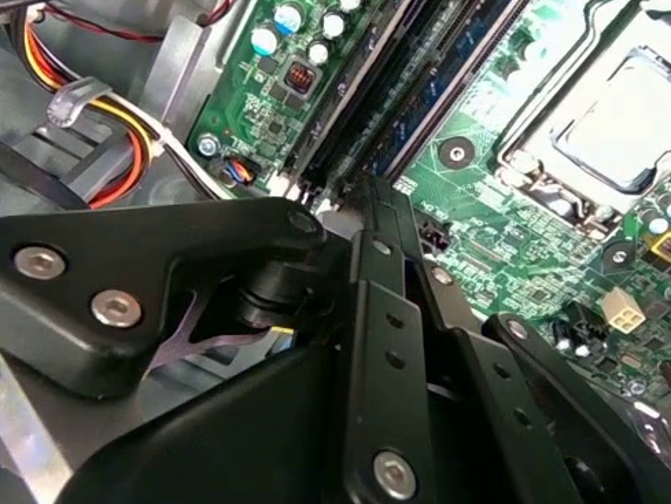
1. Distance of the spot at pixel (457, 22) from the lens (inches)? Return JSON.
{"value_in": 6.2}
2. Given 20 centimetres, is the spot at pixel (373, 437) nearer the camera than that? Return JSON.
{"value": true}
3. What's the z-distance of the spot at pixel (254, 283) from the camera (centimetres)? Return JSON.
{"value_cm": 11.2}
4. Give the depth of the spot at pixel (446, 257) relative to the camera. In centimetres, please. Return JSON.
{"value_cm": 20.9}
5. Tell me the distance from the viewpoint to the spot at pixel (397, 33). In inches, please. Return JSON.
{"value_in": 6.3}
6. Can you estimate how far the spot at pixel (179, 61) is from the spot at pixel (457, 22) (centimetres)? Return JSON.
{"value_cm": 9.1}
